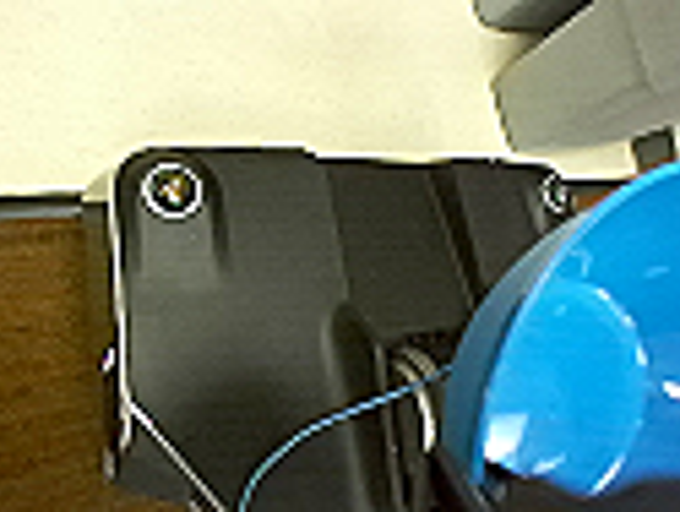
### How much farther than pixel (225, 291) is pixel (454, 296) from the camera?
It's 14.0 centimetres deeper.

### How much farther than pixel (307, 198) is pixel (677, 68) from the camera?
It's 22.0 centimetres deeper.

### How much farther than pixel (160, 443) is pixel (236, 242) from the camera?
It's 8.0 centimetres deeper.

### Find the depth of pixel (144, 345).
Roughly 44.6 centimetres.

